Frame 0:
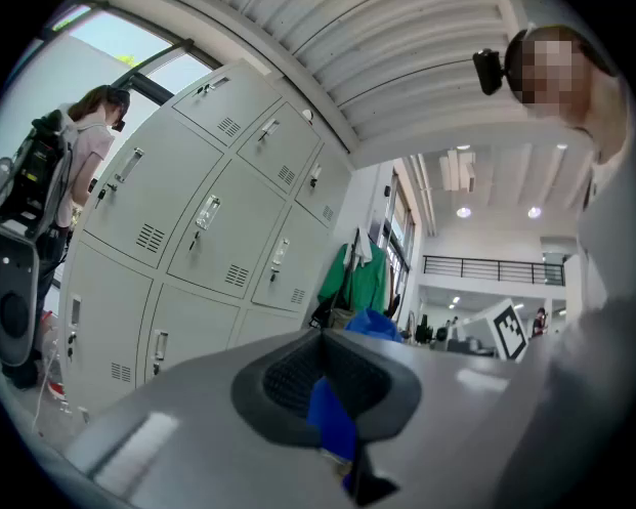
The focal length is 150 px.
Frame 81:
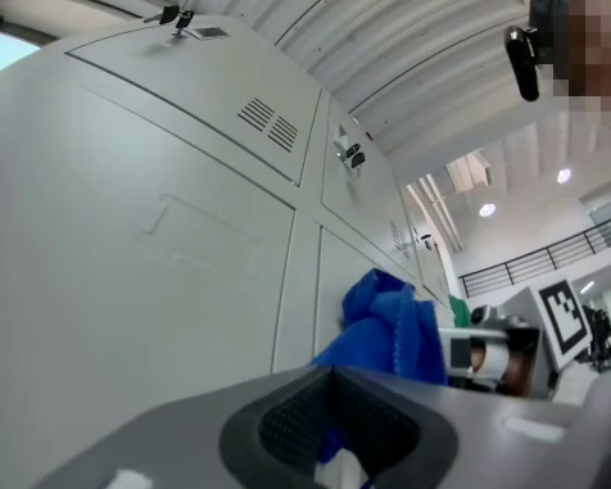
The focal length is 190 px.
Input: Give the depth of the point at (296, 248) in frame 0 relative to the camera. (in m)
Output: 0.67
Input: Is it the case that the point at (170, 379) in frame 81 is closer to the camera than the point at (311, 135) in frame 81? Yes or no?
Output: Yes.
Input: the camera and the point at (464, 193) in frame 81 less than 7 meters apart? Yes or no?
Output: Yes.
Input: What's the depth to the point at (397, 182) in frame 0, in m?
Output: 3.84
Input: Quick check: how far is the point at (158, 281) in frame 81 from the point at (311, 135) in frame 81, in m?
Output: 0.26
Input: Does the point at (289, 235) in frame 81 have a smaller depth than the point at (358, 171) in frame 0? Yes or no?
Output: Yes.
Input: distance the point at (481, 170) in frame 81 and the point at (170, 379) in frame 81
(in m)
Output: 5.36
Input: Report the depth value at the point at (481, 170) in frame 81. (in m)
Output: 3.23
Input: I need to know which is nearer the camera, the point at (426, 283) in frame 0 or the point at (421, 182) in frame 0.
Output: point at (421, 182) in frame 0
